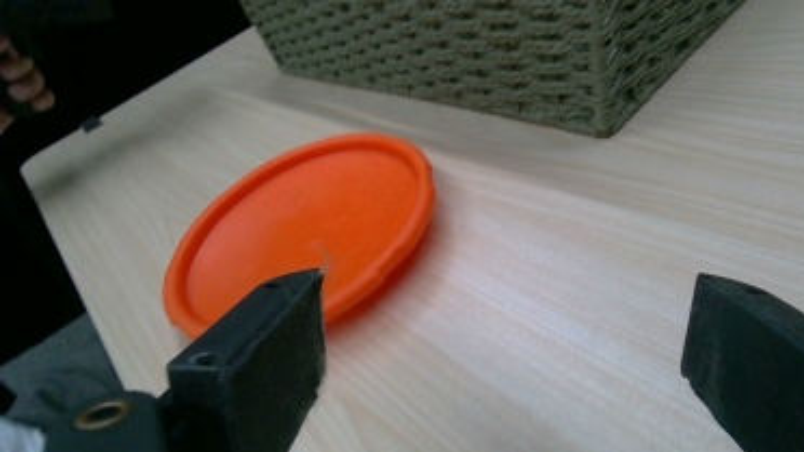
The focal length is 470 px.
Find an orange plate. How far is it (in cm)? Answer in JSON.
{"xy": [329, 210], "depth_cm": 26.9}
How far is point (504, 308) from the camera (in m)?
0.194
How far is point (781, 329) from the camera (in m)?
0.071
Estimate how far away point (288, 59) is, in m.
0.450
